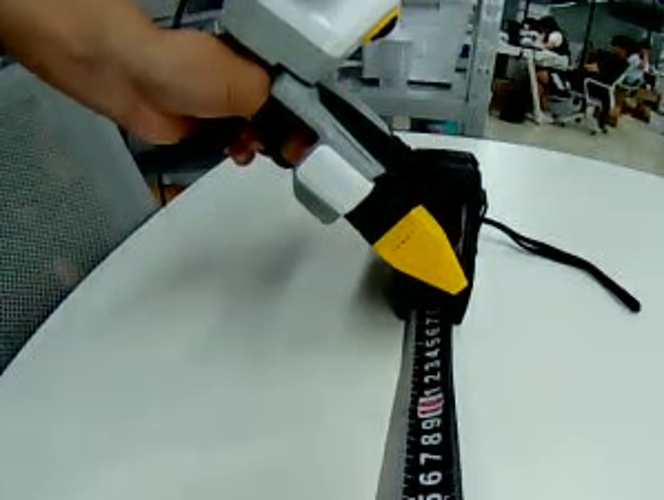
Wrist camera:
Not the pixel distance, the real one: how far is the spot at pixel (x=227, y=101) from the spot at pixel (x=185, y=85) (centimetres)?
2.2

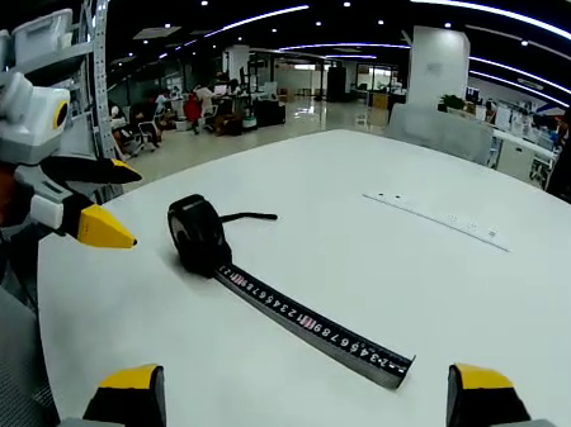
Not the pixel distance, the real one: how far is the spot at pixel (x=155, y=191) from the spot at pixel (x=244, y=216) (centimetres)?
27.6

